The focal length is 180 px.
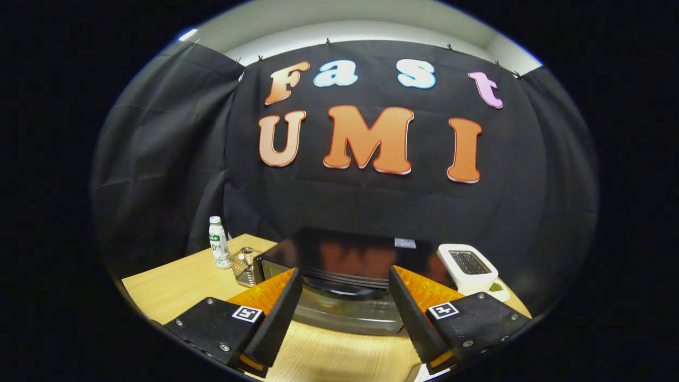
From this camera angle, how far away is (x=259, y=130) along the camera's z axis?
2.631 feet

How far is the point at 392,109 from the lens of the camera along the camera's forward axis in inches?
24.15

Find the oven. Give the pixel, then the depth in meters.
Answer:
[345,266], 0.238 meters

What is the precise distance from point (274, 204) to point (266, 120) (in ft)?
1.621

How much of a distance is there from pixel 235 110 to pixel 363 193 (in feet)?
3.165

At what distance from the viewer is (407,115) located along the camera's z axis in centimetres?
59.7

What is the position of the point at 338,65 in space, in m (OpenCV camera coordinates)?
(-0.007, -0.735, 0.678)

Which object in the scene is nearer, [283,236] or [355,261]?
[355,261]

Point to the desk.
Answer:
[170, 288]

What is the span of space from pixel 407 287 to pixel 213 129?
1.162 meters

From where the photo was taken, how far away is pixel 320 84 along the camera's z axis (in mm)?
705

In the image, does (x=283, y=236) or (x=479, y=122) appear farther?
(x=283, y=236)

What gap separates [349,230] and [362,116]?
52.3cm

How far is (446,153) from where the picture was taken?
56.5cm

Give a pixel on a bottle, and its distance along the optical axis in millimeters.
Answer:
[219, 243], 392 millimeters

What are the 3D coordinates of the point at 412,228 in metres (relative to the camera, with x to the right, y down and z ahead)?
(0.274, 0.159, 0.608)

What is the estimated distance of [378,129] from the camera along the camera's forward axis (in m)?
0.634

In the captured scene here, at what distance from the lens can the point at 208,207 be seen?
79.7 centimetres

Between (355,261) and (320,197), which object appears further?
(320,197)

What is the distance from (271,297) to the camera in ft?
0.296

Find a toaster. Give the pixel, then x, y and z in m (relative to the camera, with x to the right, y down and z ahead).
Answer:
(467, 266), at (0.274, 0.182, 0.268)
